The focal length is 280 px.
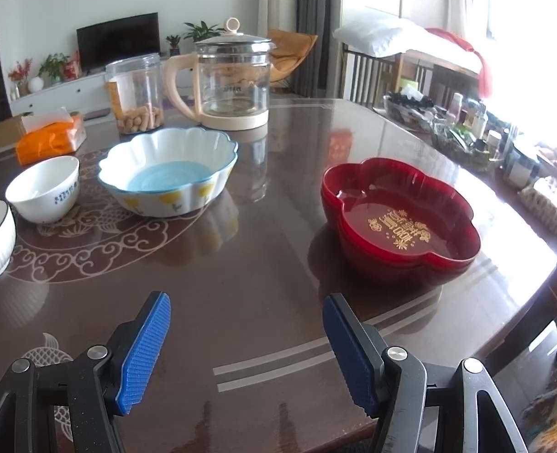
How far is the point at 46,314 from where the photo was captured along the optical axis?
18.5 cm

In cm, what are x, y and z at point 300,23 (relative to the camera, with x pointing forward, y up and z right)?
(225.1, 198.4, 28.4)

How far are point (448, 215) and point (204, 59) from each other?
46.8 centimetres

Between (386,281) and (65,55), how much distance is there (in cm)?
331.4

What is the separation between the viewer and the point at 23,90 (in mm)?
1803

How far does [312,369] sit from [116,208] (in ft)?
0.958

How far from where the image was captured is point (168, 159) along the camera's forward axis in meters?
0.386

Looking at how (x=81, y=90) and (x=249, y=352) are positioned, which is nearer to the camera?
(x=249, y=352)

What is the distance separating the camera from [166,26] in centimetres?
215.8

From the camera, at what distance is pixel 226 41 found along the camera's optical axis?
411 mm

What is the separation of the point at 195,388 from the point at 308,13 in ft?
9.513

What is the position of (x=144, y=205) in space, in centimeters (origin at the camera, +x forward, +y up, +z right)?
(27.1, 2.2, -13.9)

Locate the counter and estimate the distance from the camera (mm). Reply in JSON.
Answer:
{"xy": [247, 286], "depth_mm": 243}

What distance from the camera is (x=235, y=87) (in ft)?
1.578

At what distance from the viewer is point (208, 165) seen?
0.378 m

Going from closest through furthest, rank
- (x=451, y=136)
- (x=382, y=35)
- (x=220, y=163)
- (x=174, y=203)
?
(x=174, y=203)
(x=220, y=163)
(x=451, y=136)
(x=382, y=35)

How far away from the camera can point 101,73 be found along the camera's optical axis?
6.825ft

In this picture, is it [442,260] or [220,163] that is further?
[220,163]
